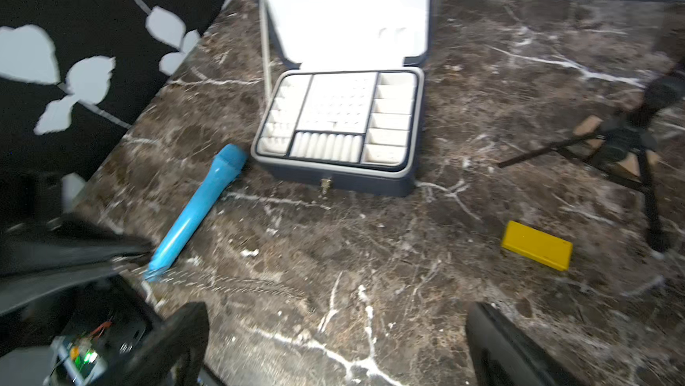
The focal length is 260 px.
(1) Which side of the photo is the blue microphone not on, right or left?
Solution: right
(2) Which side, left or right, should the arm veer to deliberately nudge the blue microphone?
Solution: left
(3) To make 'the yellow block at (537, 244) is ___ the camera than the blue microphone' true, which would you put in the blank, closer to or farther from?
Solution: closer to
